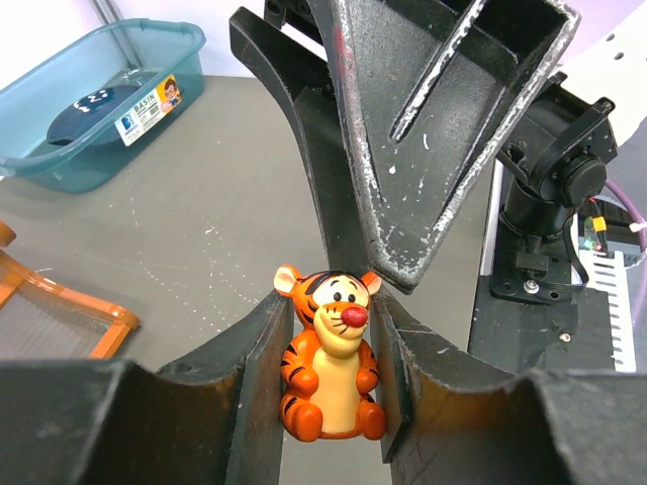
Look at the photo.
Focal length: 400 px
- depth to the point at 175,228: 19.3 inches
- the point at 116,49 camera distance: 29.2 inches
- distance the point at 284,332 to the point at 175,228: 16.3 inches
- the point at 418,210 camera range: 3.8 inches
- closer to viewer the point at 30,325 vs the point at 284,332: the point at 284,332
